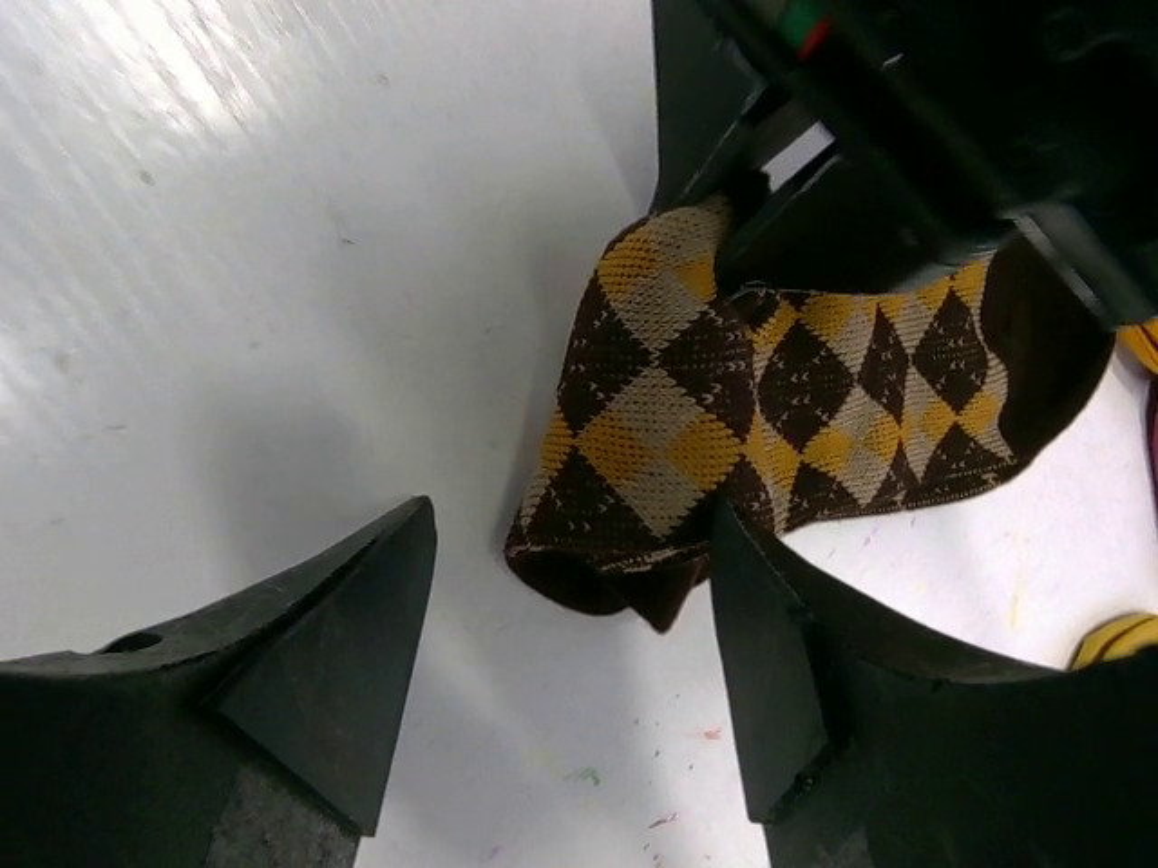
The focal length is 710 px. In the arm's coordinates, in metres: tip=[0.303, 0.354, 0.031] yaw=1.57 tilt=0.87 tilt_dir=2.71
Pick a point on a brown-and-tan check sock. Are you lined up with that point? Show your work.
Brown-and-tan check sock: pixel (802, 405)
Going straight down, the gripper lands at: (568, 518)
Gap right in the picture ≈ 0.072 m
Gap up in the picture ≈ 0.021 m
Picture right, in the arm's axes = (cos(yaw), sin(yaw)) = (cos(1.57), sin(1.57)) = (0.001, 1.000)
Picture up, in the arm's axes = (-sin(yaw), cos(yaw)) = (-1.000, 0.001)
Move = gap right × picture right + gap up × picture up = 0.072 × (0.001, 1.000) + 0.021 × (-1.000, 0.001) = (-0.021, 0.072) m
New position = tip + move = (0.303, 0.354) + (-0.021, 0.072) = (0.282, 0.426) m
Distance to move = √((-0.021)² + 0.072²) = 0.075 m
Lined up (within 0.02 m)? 0.075 ≥ 0.02, so no
